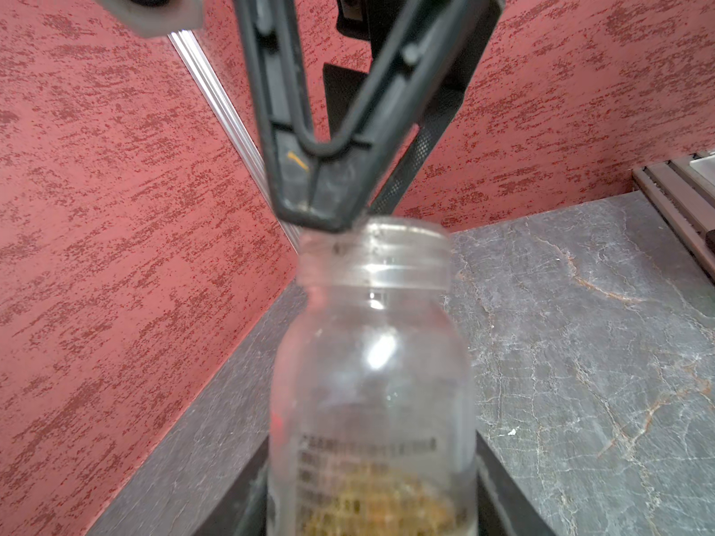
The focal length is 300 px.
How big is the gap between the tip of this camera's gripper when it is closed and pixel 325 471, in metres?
0.042

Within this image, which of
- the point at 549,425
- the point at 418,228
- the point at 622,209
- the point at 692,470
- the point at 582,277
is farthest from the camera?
the point at 622,209

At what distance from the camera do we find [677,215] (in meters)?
0.369

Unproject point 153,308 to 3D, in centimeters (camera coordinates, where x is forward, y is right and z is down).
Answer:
(54.3, -35.4, 6.6)

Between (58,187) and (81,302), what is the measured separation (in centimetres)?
16.1

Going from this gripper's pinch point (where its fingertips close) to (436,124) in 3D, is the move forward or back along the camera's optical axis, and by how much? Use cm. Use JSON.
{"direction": "forward", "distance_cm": 4.7}

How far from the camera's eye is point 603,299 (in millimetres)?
328

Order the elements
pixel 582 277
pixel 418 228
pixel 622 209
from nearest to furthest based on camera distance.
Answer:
pixel 418 228
pixel 582 277
pixel 622 209

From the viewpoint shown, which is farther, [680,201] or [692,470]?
[680,201]

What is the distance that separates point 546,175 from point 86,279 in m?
0.782

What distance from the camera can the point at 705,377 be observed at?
230 mm

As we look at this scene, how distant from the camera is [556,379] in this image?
0.284 m

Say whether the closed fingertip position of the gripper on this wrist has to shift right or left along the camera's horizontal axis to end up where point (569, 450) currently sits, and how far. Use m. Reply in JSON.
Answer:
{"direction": "right", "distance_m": 0.168}

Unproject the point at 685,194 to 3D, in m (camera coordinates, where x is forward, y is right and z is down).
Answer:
(0.389, 0.448, -0.094)

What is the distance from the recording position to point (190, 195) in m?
0.628

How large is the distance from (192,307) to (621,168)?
0.810m

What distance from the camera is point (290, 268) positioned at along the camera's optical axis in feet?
2.727

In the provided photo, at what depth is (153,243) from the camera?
0.558 meters

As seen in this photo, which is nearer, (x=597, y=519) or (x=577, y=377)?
(x=597, y=519)

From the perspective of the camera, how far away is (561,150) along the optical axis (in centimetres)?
51.2

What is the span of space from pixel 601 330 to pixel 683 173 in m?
0.325

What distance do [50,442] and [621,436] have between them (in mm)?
650

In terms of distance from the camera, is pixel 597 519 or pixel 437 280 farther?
pixel 597 519

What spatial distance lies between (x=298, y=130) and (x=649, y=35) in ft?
2.002

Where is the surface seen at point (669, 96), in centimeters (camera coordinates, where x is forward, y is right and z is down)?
(42.5, 46.4, -23.8)

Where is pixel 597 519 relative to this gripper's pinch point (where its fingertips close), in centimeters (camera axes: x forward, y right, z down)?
(10.5, 16.1, 11.1)

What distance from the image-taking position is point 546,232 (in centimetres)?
46.6
